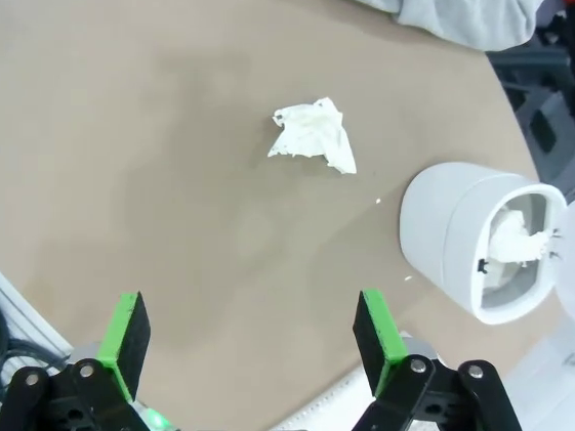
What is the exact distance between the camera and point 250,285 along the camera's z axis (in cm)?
39.2

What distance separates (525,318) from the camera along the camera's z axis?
50.9 cm

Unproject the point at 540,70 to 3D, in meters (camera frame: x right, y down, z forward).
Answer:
(0.936, -0.535, 1.076)

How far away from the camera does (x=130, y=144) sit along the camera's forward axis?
1.077 feet

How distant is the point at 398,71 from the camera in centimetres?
35.9

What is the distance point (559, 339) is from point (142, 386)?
1.722 metres

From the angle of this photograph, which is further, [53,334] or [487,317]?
[53,334]

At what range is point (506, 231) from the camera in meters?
0.302

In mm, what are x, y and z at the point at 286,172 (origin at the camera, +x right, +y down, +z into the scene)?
(-1, -42, 366)

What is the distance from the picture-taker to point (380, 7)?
1.012ft

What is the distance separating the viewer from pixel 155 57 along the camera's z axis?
31.0 centimetres

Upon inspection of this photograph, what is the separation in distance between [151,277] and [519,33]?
482 millimetres

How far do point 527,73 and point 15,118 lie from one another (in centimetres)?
155.0

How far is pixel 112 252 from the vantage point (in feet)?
1.157

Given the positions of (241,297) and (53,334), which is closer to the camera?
(241,297)

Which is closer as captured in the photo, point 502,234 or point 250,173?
point 502,234

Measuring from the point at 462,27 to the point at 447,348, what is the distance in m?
0.422
